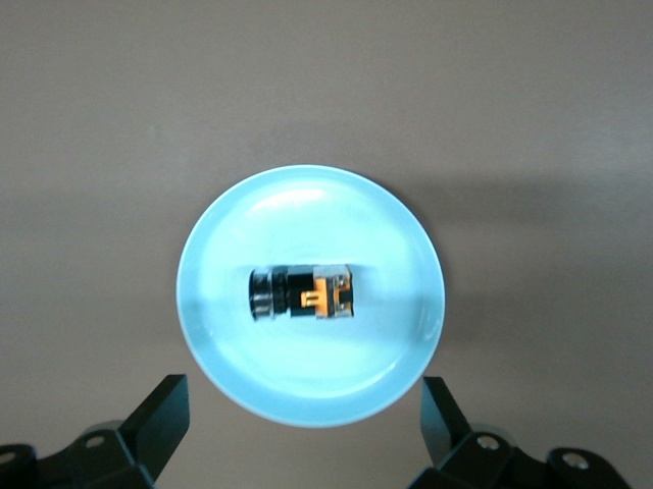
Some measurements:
> How far apart are the surface at 83,333 and the surface at 155,163 in real space, point to point? Use millimetres. No need to be exact.
151
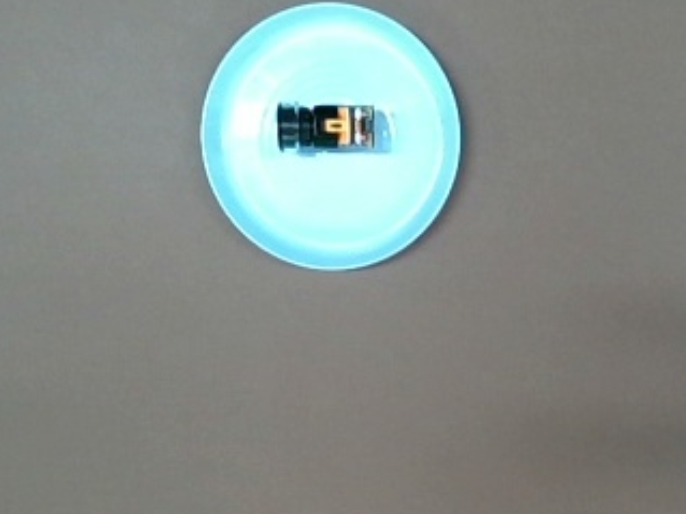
> How far apart are the surface at 562,437 and the surface at 306,379 in real space, point to point? Use millimetres. No need to be exact.
202
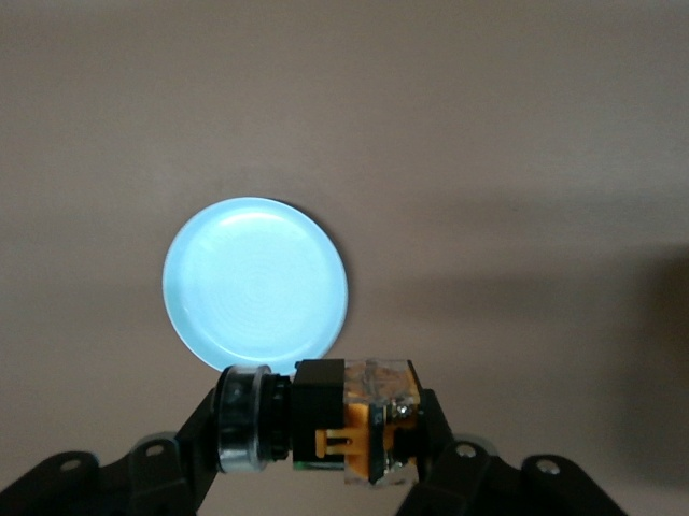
> How far apart are the surface at 16,358 and the surface at 183,234 in real space, point to point? Use millimetres. No need to be exact.
255
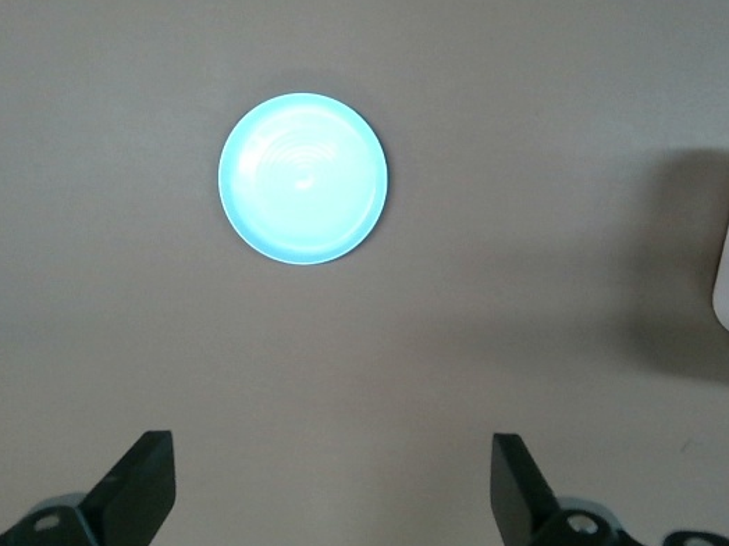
> How far apart are the surface at 422,396 and the surface at 194,118 in real space, point to point? Use millimetres. No need to be exact.
411
